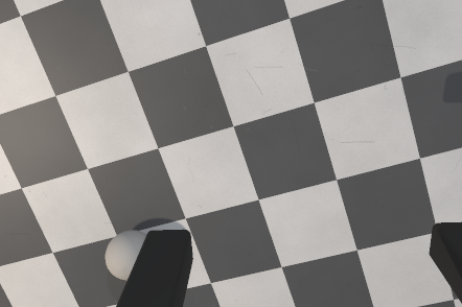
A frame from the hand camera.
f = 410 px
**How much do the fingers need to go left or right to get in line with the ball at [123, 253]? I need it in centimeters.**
left: 8.4 centimeters

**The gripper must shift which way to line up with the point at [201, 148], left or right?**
left

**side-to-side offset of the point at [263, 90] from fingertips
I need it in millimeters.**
left: 11 millimeters

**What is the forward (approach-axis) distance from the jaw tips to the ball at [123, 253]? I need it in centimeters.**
7.7 centimeters

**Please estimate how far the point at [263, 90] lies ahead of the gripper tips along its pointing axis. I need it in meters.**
0.099 meters

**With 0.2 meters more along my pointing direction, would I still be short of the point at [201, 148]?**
nope

